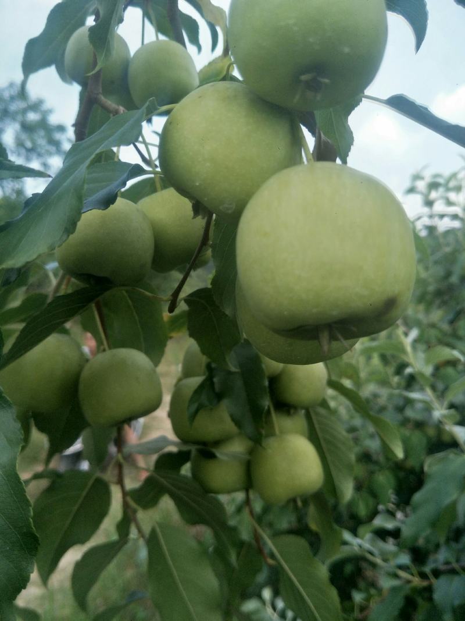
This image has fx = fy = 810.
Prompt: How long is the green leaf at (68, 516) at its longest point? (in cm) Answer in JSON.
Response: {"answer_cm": 7.7}

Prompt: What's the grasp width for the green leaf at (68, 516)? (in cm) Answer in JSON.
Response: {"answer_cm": 4.6}

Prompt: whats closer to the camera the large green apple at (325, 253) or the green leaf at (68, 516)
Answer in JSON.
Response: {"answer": "large green apple"}

